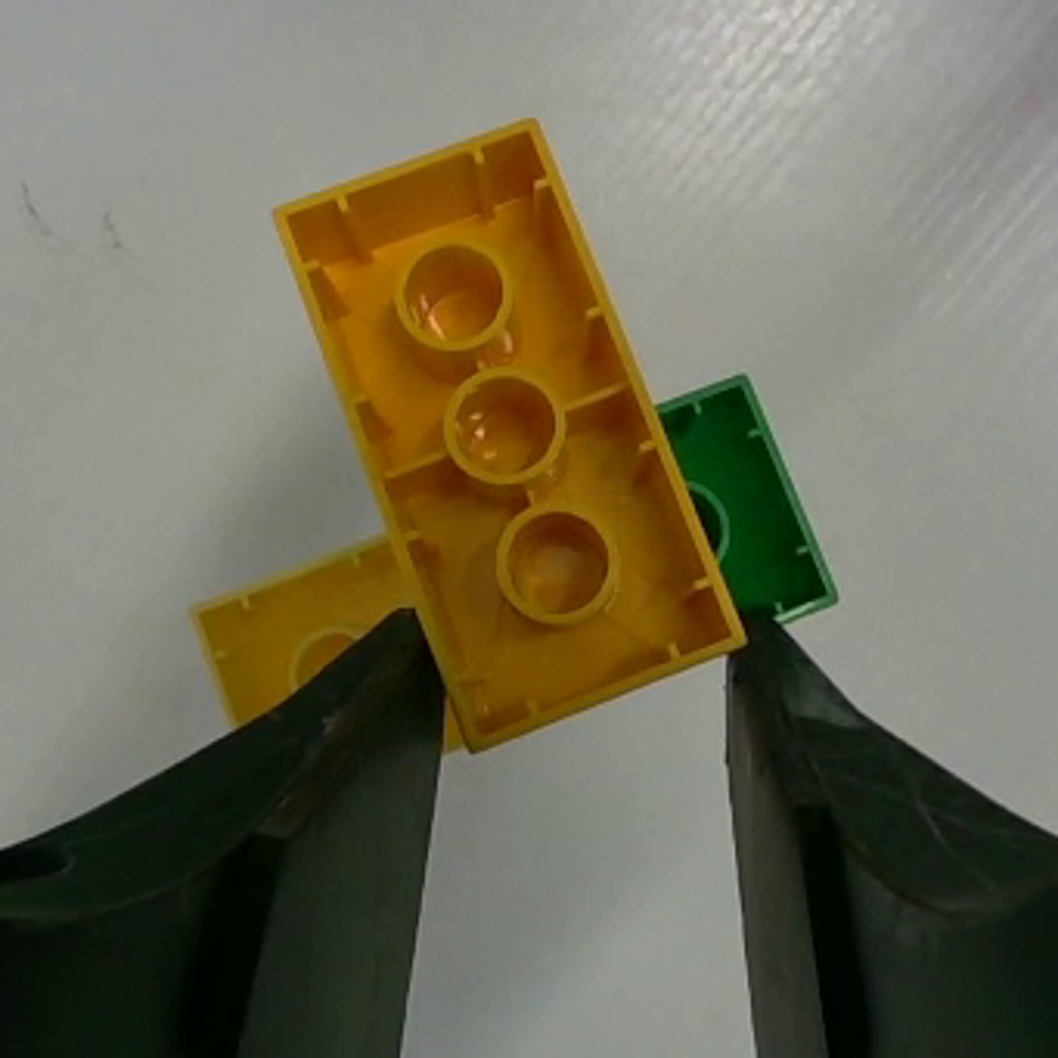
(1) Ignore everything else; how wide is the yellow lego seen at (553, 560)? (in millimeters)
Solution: Around 33 mm
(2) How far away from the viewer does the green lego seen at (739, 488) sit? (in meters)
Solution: Around 0.162 m
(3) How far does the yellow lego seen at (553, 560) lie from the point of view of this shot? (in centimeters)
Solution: Around 14.2 cm
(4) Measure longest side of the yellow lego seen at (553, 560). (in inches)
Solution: Around 2.6 in
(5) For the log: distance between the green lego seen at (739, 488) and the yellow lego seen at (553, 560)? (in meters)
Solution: Around 0.032 m
